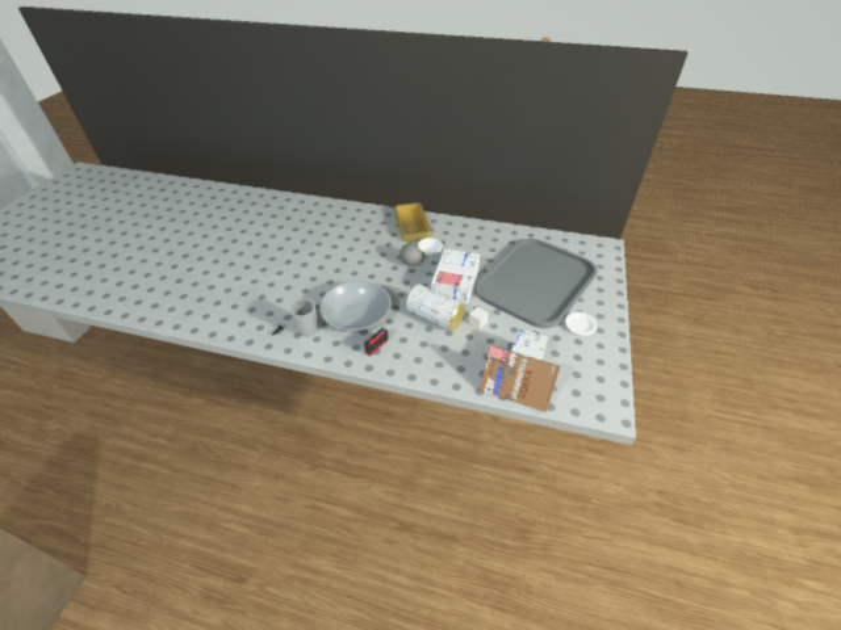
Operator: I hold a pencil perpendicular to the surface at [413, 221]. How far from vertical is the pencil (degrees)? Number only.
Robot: 0
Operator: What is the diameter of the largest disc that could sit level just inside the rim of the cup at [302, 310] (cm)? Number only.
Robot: 5
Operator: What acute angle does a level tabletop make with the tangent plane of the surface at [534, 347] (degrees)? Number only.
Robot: 0
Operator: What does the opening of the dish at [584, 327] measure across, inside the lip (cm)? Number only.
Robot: 6
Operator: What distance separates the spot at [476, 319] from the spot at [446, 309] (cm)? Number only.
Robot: 8
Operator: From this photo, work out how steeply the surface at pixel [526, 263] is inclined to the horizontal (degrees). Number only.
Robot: 0
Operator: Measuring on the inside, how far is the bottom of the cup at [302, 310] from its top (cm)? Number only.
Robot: 7
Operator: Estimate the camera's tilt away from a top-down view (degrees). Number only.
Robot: 45
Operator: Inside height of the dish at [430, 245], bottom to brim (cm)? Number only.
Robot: 2
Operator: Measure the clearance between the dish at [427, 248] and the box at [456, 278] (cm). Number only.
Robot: 3
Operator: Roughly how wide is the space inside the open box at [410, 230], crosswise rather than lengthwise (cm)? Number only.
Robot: 7
